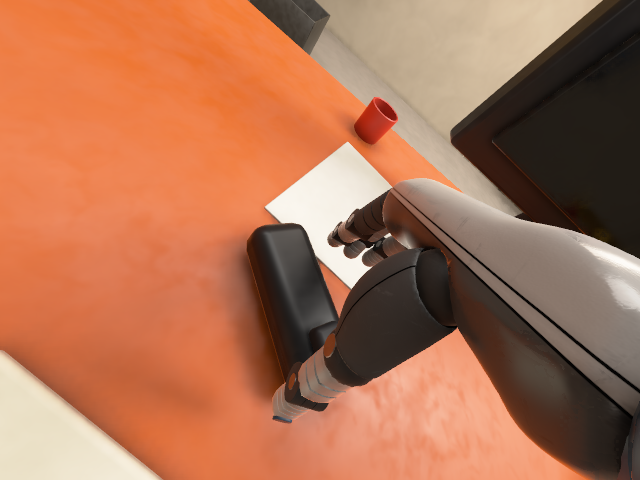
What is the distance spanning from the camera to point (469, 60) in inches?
118.79

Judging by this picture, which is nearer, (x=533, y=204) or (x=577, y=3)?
(x=533, y=204)

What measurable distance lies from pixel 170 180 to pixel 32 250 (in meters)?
0.127

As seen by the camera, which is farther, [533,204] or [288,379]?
[533,204]

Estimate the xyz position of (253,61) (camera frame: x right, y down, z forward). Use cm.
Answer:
(-12.6, -33.9, 47.0)

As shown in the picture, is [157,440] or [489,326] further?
[157,440]

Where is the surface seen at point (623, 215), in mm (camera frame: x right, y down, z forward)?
(521, -42, 425)

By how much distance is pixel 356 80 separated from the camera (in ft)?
9.738

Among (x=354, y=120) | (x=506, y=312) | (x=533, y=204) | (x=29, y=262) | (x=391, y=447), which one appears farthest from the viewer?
(x=354, y=120)

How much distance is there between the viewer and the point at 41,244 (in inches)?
7.80

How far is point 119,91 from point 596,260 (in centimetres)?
42.7

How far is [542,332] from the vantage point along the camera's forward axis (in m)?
0.061

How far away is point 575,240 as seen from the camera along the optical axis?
68 millimetres

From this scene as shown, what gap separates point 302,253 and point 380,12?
153.89 inches

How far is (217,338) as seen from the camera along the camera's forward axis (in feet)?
0.765

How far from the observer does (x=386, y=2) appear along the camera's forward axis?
2.883 metres

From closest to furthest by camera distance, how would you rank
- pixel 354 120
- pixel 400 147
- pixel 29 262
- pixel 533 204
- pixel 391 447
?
pixel 29 262 < pixel 391 447 < pixel 533 204 < pixel 354 120 < pixel 400 147

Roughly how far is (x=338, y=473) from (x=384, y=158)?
546 millimetres

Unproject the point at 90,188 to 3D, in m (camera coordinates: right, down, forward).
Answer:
(-0.217, -0.049, 0.234)

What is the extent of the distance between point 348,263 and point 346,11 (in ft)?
12.882

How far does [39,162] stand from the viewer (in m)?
0.222

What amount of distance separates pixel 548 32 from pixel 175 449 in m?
4.292

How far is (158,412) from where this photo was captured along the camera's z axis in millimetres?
190
